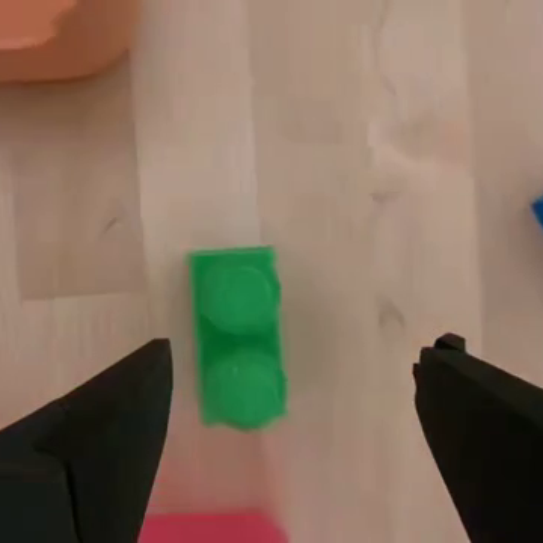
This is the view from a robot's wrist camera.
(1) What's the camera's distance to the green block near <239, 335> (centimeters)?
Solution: 15.8 cm
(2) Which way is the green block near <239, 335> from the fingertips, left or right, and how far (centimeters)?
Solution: left by 1.1 cm
